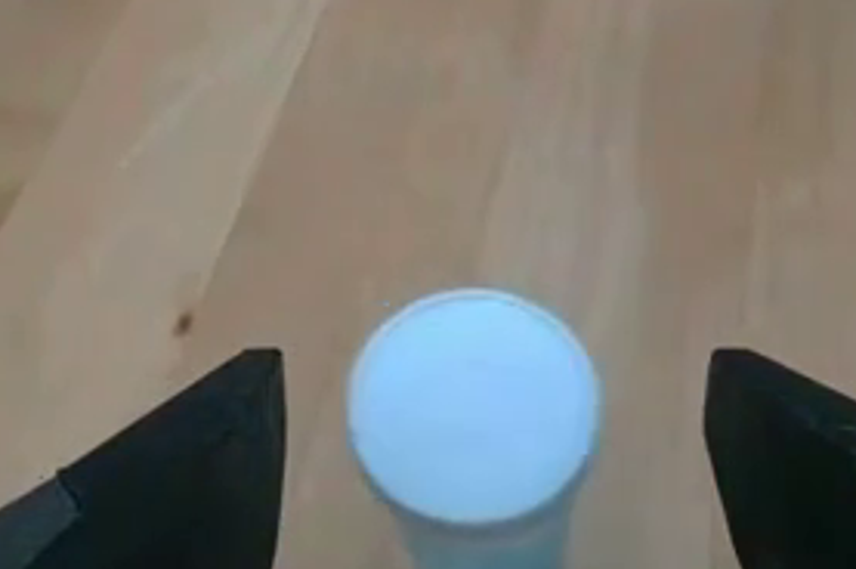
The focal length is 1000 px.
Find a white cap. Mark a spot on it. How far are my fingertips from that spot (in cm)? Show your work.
Where the fingertips would meet: pixel (490, 404), depth ≈ 11.0 cm
White cap: pixel (474, 394), depth ≈ 10.3 cm
Ahead = object depth − fingertip depth = 10.3 − 11.0 = -0.7 cm
Right of the fingertips ≈ -0.2 cm
Down from the fingertips ≈ -0.2 cm
Total distance = √(ahead² + right² + down²) = √((-0.7)² + (-0.2)² + (-0.2)²) = 0.8 cm
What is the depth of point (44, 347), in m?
0.18
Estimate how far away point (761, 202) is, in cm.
18.2
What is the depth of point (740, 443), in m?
0.10
